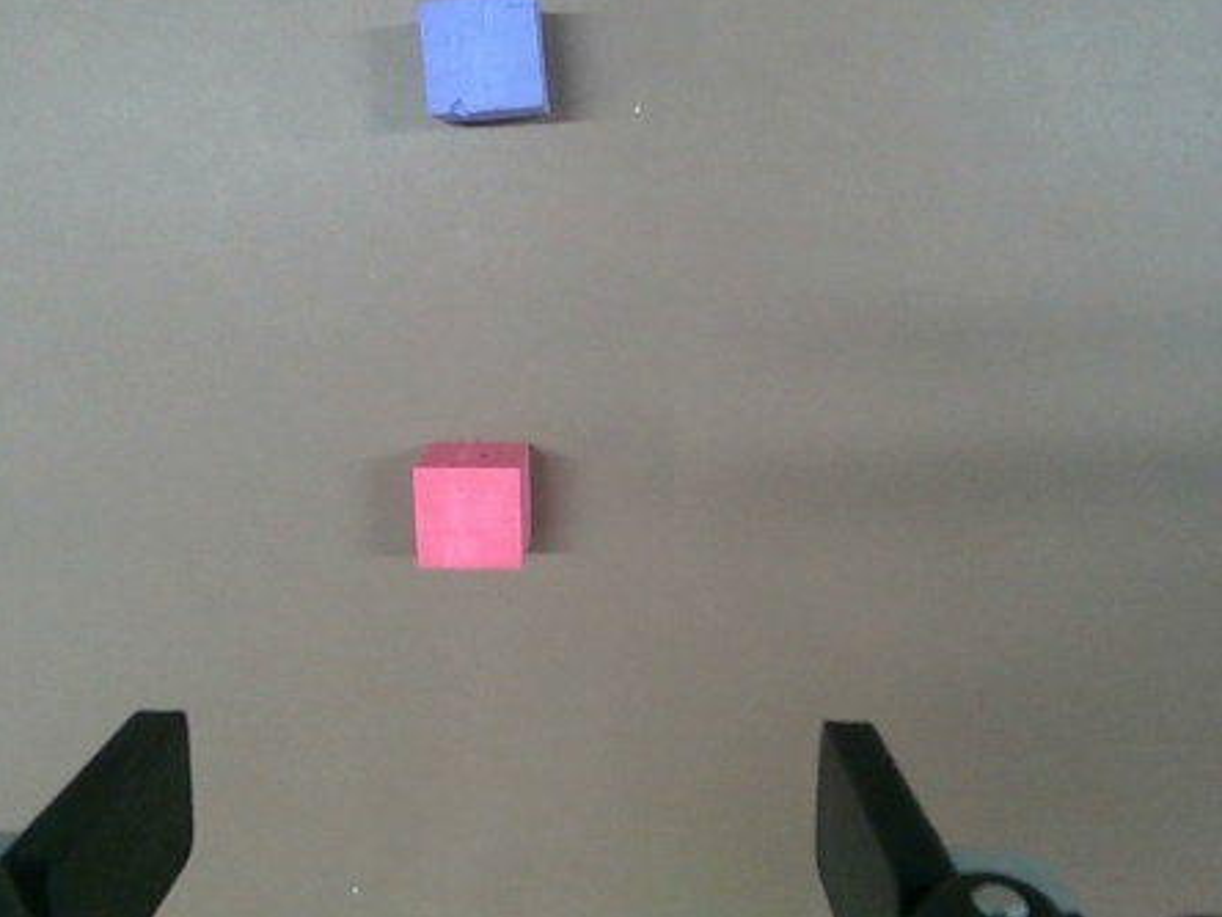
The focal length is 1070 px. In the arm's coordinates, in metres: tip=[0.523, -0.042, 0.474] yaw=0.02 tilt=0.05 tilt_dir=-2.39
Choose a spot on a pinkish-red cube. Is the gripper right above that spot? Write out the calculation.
Pinkish-red cube: at (474, 510)
Spot straight below the gripper: (586, 384)
Gap right in the picture ≈ -0.062 m
Gap up in the picture ≈ -0.063 m
Picture right, in the arm's axes = (cos(yaw), sin(yaw)) = (cos(0.02), sin(0.02)) = (1.000, 0.020)
Picture up, in the arm's axes = (-sin(yaw), cos(yaw)) = (-0.020, 1.000)
Move = gap right · picture right + gap up · picture up = -0.062 · (1.000, 0.020) + (-0.063) · (-0.020, 1.000) = (-0.061, -0.064) m
New position = tip + move = (0.523, -0.042) + (-0.061, -0.064) = (0.462, -0.106) m
Length of the move = √((-0.061)² + (-0.064)²) = 0.088 m
Lined up (within 0.02 m)? 0.088 ≥ 0.02, so no
